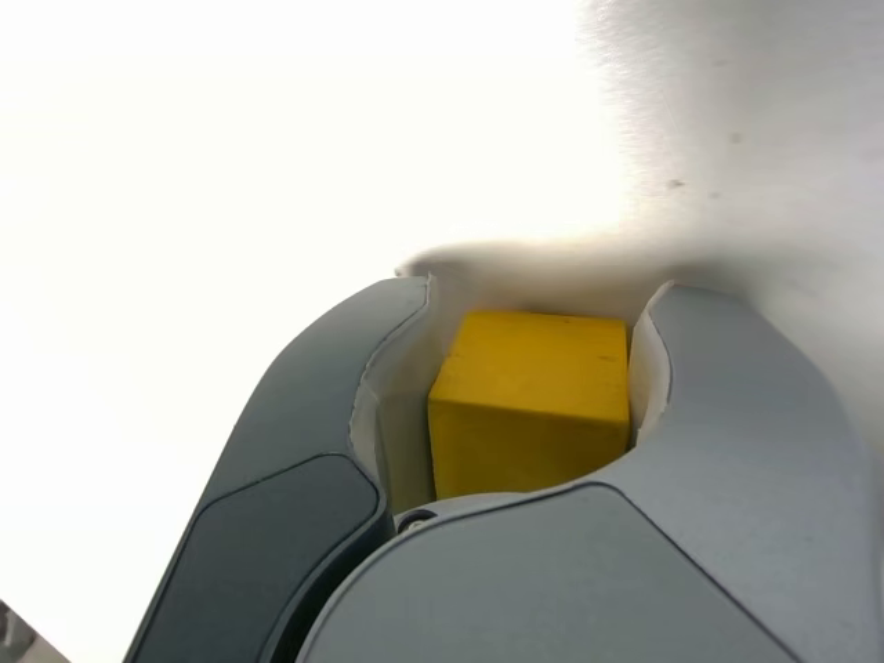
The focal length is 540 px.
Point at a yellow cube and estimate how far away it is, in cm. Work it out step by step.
Position in the image: (532, 401)
Opposite edges: (428, 405), (628, 402)
Size in the image = √((628 - 428)² + (405 - 402)²) = 200 px
Physical size ≈ 4.0 cm
Depth = focal length · physical size / size in the image = 540 · 4.0 / 200 = 10.8 cm
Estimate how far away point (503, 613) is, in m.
0.05
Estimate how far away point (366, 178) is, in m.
0.14
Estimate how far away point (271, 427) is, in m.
0.08
